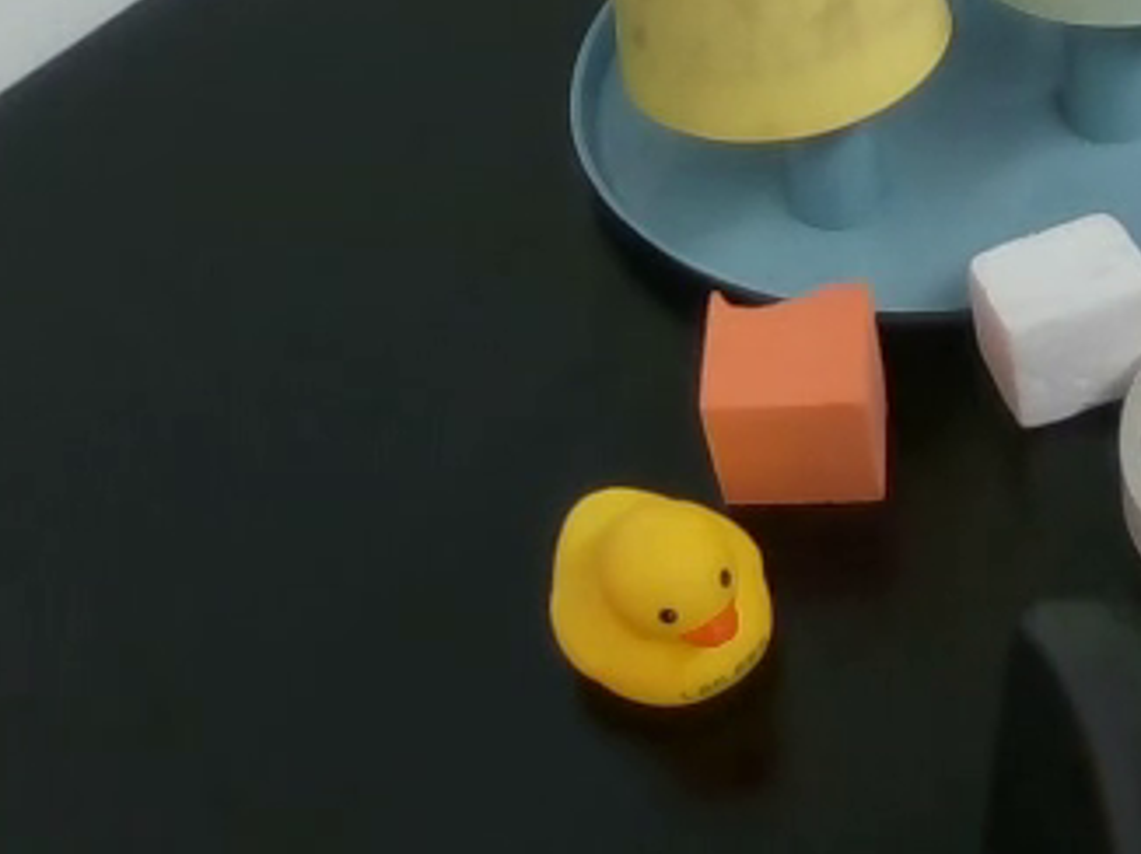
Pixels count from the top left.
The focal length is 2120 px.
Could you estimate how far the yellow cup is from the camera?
0.489 m
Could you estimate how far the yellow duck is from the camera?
0.457 m
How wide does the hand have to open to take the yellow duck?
0.048 m
